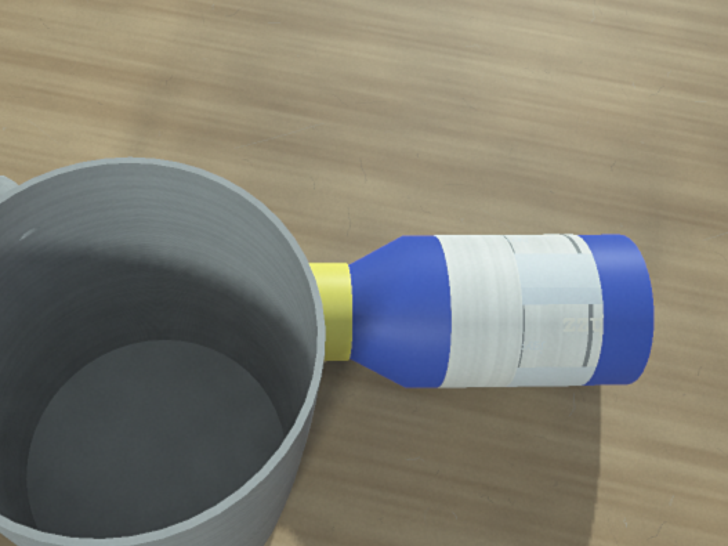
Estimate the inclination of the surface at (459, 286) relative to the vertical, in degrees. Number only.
83
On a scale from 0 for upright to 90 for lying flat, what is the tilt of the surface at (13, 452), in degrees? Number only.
3
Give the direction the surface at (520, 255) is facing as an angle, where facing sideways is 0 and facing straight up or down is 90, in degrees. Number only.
70
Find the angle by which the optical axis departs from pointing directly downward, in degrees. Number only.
28
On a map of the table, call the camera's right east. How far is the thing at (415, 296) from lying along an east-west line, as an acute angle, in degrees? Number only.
4
